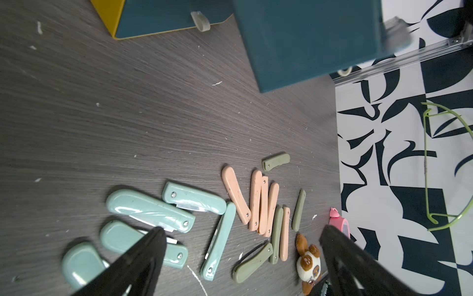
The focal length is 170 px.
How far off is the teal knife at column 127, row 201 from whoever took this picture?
16.5cm or so.
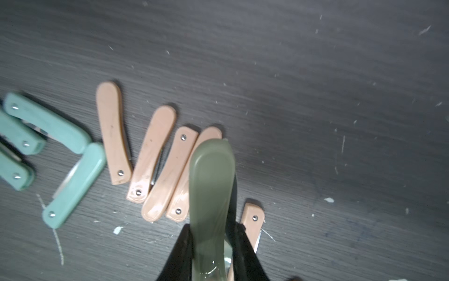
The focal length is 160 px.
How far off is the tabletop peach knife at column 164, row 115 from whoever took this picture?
15.5cm or so.
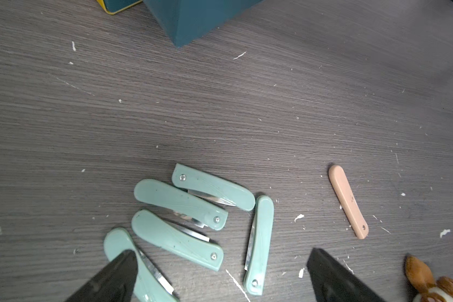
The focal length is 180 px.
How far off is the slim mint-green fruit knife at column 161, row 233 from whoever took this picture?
17.3cm or so.
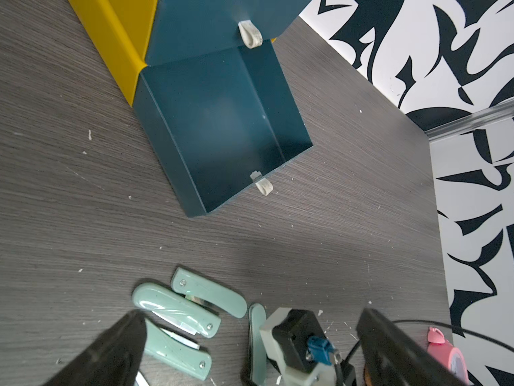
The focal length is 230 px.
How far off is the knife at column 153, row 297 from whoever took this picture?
22.2cm or so.
